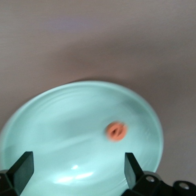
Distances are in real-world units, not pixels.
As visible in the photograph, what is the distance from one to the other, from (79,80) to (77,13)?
2.79 inches

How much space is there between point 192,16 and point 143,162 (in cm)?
19.2

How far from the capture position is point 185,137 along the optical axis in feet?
0.787

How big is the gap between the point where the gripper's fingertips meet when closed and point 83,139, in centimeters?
4.4

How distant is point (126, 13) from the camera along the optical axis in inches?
6.73

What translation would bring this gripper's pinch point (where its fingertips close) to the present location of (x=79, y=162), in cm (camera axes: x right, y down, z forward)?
(-0.8, 2.9, 5.4)

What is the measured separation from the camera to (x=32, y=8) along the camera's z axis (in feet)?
0.503

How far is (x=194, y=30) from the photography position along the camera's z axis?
0.190 meters

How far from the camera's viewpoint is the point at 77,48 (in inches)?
6.81

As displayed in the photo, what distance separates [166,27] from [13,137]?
0.217 metres

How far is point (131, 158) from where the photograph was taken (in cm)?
13.4

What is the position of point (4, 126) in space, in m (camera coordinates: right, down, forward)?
(-0.114, 0.035, 0.186)

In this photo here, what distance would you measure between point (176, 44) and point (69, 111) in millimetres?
151

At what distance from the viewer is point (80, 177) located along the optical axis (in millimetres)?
225

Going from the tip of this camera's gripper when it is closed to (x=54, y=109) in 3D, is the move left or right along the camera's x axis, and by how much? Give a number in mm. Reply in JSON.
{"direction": "left", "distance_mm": 33}

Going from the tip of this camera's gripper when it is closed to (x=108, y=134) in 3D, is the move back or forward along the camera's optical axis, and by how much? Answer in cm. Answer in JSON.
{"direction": "forward", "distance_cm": 4.2}

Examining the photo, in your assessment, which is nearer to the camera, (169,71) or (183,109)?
(169,71)

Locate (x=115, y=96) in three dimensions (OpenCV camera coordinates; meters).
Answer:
(0.021, -0.002, 0.186)

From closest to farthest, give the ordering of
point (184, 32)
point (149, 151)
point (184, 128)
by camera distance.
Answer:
point (184, 32) → point (149, 151) → point (184, 128)

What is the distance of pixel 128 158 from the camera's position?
0.134 meters

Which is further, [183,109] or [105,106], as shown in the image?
[183,109]

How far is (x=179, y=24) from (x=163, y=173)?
219 millimetres

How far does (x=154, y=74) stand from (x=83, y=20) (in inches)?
4.19

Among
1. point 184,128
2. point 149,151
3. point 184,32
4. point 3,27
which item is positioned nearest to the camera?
point 3,27

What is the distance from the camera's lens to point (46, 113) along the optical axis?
0.185 metres

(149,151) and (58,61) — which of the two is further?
(149,151)

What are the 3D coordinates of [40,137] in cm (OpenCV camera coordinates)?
(-7.2, 4.9, 19.4)
